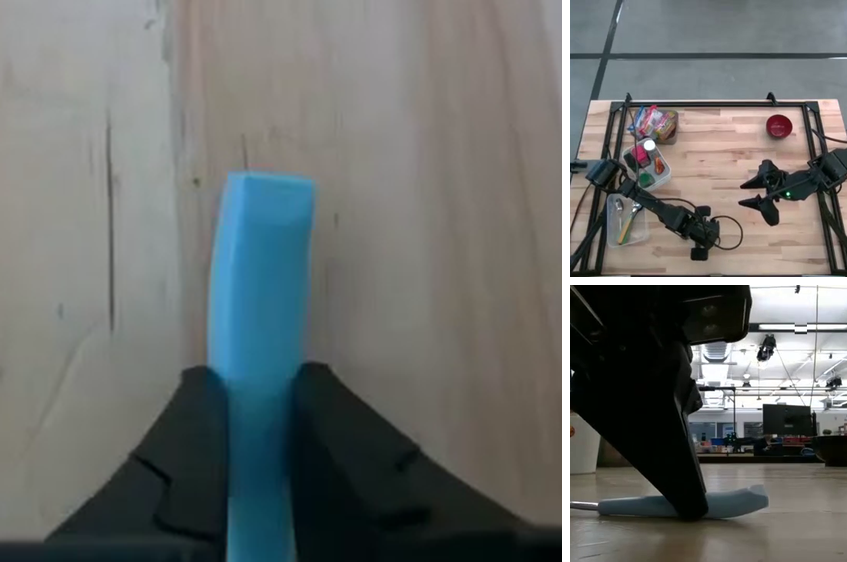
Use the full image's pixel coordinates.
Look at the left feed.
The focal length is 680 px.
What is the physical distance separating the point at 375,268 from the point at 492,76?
4.1 cm

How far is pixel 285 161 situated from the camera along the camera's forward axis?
0.113 meters

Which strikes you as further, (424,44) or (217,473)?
(424,44)

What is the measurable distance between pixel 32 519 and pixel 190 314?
39 mm

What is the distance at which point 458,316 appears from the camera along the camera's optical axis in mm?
117

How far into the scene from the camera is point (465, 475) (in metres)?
0.114

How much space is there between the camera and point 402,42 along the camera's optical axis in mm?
121

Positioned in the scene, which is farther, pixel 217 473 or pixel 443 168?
pixel 443 168

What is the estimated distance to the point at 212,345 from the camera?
4.14 inches

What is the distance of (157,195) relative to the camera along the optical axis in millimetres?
107

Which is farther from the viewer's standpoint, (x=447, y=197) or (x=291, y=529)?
(x=447, y=197)

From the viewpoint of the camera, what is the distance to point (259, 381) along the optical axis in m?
0.101

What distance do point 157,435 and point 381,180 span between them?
60mm

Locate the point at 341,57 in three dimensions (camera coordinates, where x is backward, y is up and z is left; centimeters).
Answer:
(-11.8, 3.8, -1.0)

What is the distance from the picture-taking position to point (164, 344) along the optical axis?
0.344 feet

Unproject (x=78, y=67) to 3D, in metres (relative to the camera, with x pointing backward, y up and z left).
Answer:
(-0.107, 0.035, 0.033)

